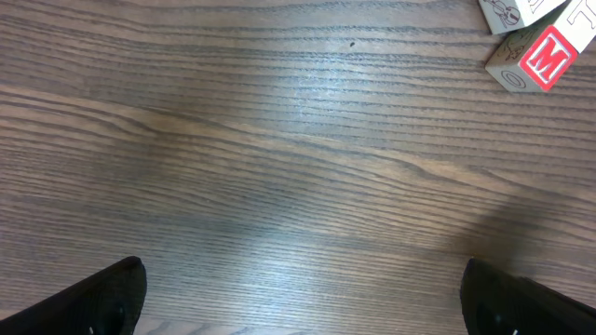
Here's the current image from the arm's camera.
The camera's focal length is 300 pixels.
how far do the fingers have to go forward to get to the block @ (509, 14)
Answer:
Around 14.1 centimeters.
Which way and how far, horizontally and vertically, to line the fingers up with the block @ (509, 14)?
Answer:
13.3 centimeters to the right; 7.6 centimeters up.
